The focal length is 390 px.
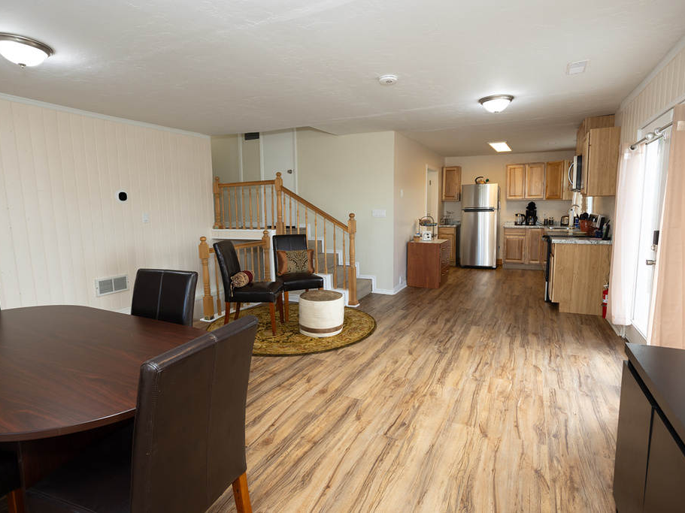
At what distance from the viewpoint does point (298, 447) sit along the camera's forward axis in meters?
2.17

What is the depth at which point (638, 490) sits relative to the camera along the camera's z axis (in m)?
1.25

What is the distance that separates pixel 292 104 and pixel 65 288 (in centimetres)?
294

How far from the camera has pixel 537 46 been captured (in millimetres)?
2535

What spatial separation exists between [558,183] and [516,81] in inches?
206

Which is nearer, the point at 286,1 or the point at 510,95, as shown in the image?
the point at 286,1

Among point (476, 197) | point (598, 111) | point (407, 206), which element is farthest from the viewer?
point (476, 197)

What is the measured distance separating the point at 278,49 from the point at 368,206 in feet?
11.1

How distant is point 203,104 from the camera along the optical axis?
3864 millimetres

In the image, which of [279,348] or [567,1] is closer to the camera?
[567,1]

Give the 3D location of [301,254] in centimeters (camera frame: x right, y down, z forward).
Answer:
(-49, -2, 465)

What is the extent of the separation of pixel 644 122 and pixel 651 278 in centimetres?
132

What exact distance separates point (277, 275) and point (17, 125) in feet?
9.14

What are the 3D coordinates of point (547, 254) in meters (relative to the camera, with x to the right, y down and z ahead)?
(2.79, -0.03, 5.33)

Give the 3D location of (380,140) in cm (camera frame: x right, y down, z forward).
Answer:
(54, -164, 554)

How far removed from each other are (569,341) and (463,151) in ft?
16.7

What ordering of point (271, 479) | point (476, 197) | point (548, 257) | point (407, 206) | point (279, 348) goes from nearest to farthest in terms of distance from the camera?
point (271, 479), point (279, 348), point (548, 257), point (407, 206), point (476, 197)

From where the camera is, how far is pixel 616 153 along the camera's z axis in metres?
4.11

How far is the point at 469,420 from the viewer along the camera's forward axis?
2406mm

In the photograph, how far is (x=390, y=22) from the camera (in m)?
2.17

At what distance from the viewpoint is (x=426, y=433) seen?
228 cm

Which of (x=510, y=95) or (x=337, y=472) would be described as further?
(x=510, y=95)

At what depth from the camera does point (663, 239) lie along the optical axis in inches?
90.9
